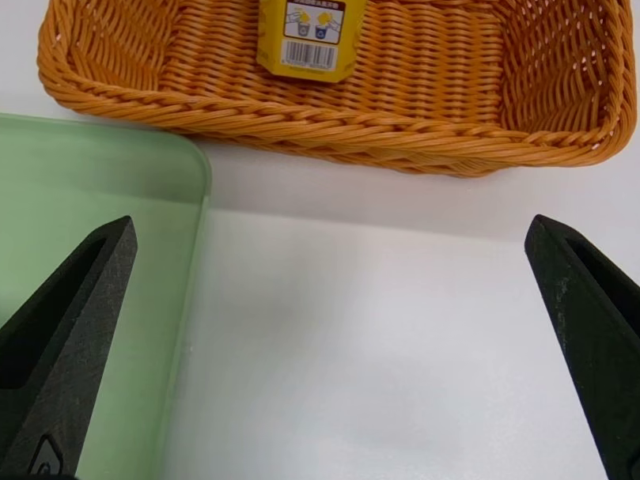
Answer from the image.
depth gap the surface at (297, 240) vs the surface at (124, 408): 4 centimeters.
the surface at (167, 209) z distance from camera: 32 centimeters.
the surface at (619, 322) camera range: 9 centimeters.
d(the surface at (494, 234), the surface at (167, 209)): 21 centimeters.
